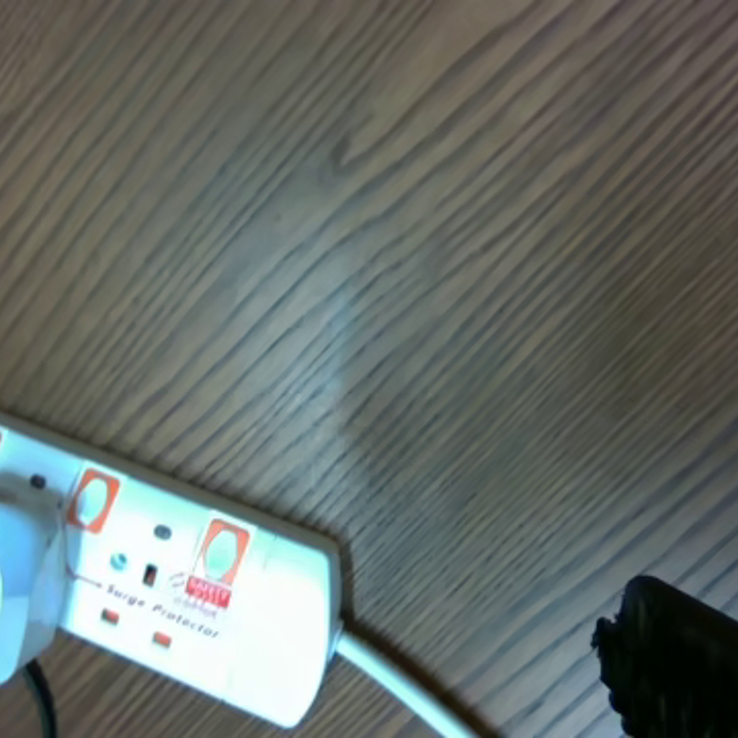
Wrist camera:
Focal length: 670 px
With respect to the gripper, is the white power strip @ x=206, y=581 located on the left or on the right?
Left.
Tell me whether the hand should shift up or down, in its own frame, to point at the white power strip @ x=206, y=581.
Down.
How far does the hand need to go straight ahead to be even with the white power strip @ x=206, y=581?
0.114 metres.
